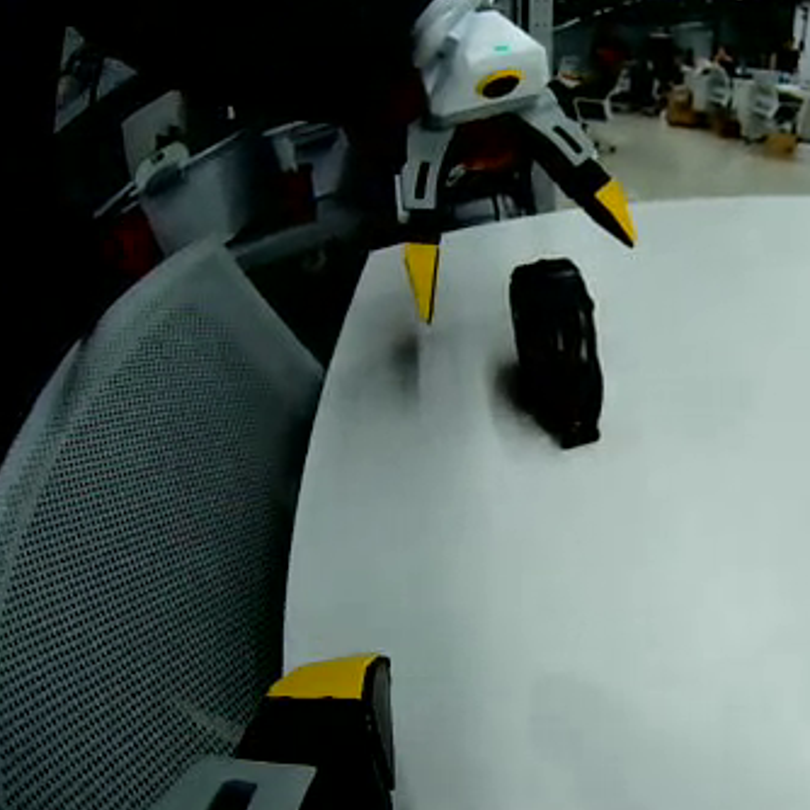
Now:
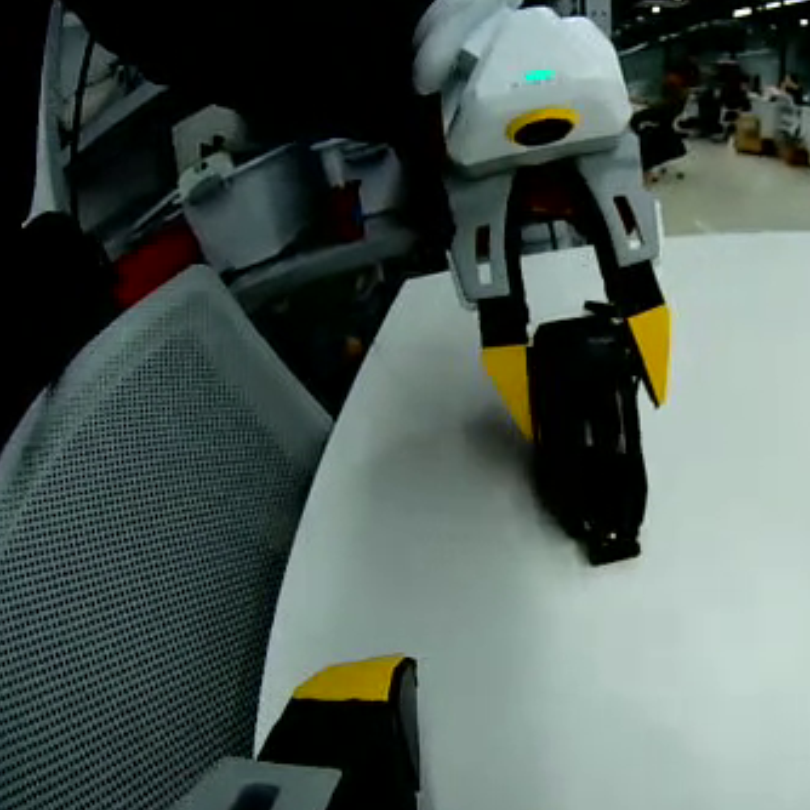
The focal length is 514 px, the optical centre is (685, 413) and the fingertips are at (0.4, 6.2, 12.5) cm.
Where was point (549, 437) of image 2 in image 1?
[527, 350]
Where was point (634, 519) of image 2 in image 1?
[593, 410]
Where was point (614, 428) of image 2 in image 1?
[578, 339]
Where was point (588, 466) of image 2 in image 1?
[559, 368]
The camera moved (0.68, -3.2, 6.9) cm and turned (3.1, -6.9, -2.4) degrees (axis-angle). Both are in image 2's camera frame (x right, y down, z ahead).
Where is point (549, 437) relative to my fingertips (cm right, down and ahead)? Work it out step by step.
Match in image 1: (527, 350)
Lens distortion: small
Without the rotation = (527, 350) rotated by (-3.1, 6.9, 2.4) degrees = (595, 374)
Shift in y = 374 - 437 = -63 px
Pixels from centre = 374 - 413 = -39 px
Depth = (focal length * move down - pixels from centre * move ahead) / shift = (514 * (-3.2) - (-39) * 6.9) / (-63) = (-1644.8 - (-269.1)) / (-63) = -1375.7 / (-63) = 21.8 cm
Right of the camera ≈ -5.9 cm
Down from the camera ≈ 1.1 cm
Offset = (right, down, depth) - fingertips = (-5.9, 1.1, 21.8) - (0.4, 6.2, 12.5) = (-6.3, -5.1, 9.3) cm
Between the fingers? no
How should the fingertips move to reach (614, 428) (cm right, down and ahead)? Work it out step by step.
Match in image 1: (578, 339)
Lens distortion: small
Without the rotation = (578, 339) rotated by (-3.1, 6.9, 2.4) degrees = (644, 365)
Shift in y = 365 - 428 = -63 px
Pixels from centre = 365 - 413 = -48 px
Depth = (focal length * move down - pixels from centre * move ahead) / shift = (514 * (-3.2) - (-48) * 6.9) / (-63) = (-1644.8 - (-331.2)) / (-63) = -1313.6 / (-63) = 20.9 cm
Right of the camera = (x - centre x) * depth / focal length = (614 - 685) * 20.9 / 514 = -2.9 cm
Down from the camera = (y - centre y) * depth / focal length = (428 - 413) * 20.9 / 514 = 0.6 cm
Offset = (right, down, depth) - fingertips = (-2.9, 0.6, 20.9) - (0.4, 6.2, 12.5) = (-3.3, -5.6, 8.4) cm
Between the fingers? no
